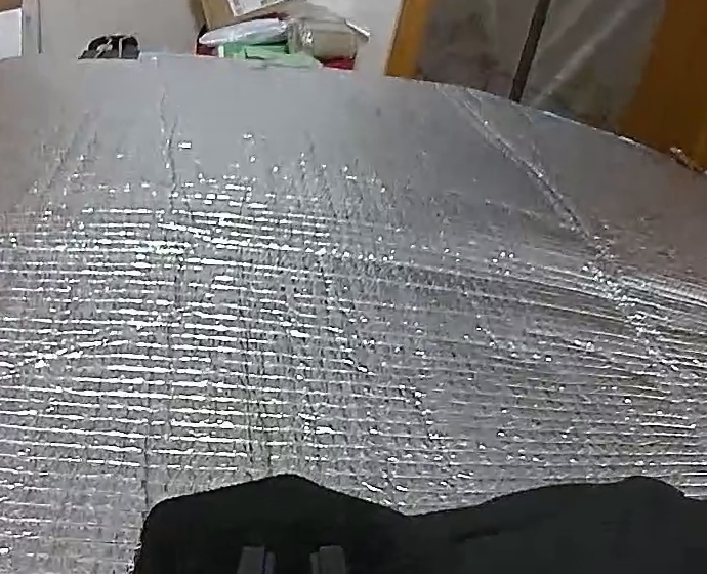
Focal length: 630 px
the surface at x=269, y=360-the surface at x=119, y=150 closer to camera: surface at x=269, y=360
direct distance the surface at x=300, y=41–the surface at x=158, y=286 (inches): 39
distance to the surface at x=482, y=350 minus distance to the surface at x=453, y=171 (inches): -6
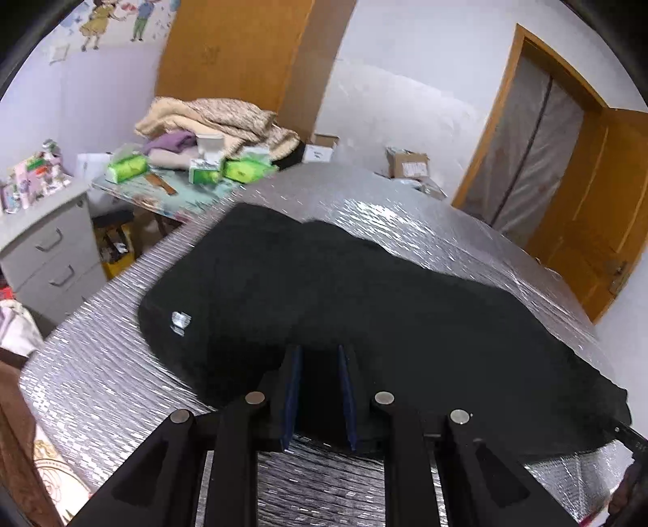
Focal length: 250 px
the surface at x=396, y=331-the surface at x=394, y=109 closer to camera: surface at x=396, y=331
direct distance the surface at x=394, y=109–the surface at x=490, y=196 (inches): 37
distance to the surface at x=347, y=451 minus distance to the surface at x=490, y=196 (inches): -52
